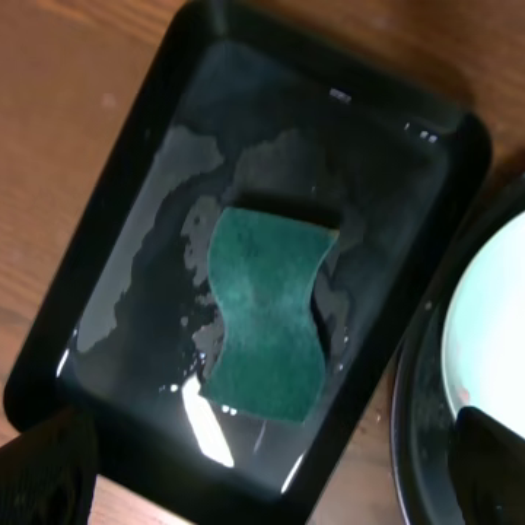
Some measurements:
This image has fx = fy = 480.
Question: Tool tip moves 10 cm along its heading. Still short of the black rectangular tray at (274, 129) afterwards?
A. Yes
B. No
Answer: A

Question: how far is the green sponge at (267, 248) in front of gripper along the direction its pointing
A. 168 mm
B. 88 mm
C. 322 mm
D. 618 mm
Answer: A

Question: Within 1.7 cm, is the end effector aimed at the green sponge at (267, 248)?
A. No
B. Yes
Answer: A

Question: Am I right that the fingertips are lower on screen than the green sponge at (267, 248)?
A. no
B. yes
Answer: B

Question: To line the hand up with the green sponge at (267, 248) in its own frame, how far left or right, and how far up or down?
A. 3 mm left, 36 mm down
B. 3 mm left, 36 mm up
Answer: A

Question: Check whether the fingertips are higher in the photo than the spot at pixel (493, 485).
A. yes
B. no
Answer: A

